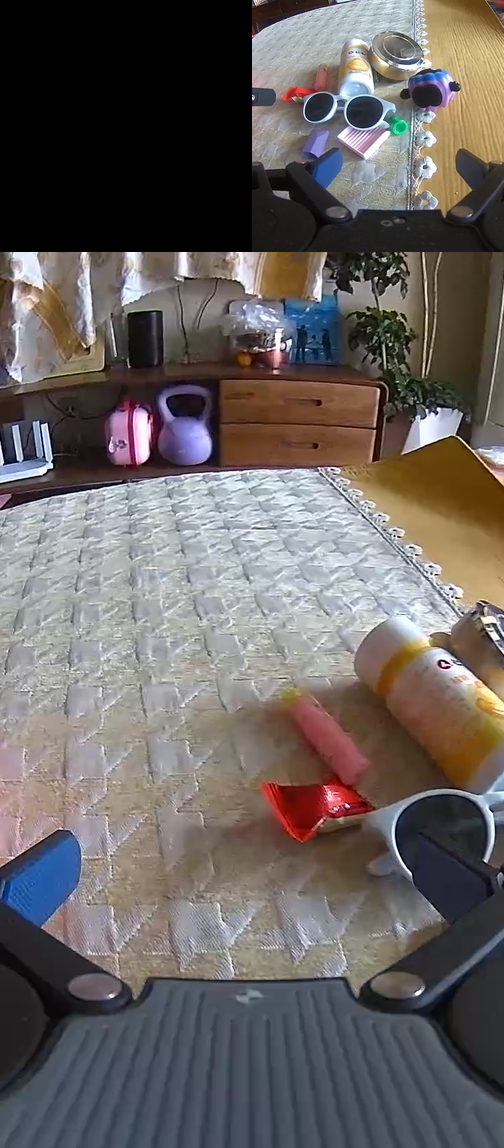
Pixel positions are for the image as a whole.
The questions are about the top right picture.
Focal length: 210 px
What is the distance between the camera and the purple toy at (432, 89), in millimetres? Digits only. 214
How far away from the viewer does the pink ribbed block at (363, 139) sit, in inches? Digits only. 8.6
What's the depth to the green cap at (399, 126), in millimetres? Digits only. 228
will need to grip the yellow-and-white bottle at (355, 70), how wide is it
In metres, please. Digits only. 0.040
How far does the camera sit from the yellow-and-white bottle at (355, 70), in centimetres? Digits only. 24.8
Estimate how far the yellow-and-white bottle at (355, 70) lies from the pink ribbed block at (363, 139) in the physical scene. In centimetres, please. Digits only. 8.5
